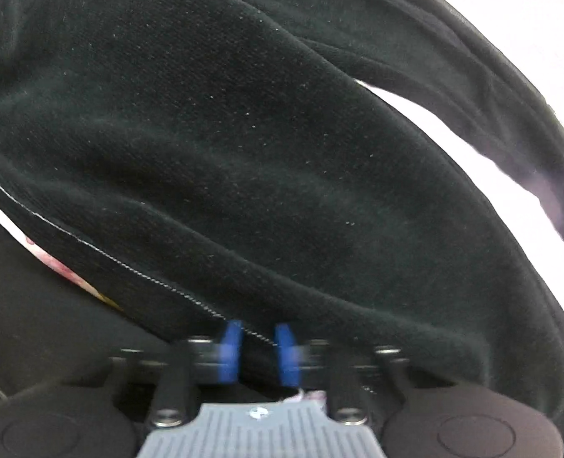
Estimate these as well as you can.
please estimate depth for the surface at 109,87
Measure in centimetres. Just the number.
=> 12.3
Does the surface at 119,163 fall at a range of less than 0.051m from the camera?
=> nope
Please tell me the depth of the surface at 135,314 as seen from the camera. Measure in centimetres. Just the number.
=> 11.0
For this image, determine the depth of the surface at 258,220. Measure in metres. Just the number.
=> 0.128
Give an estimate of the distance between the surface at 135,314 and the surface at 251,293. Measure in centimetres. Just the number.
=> 4.8
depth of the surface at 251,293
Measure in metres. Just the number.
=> 0.118
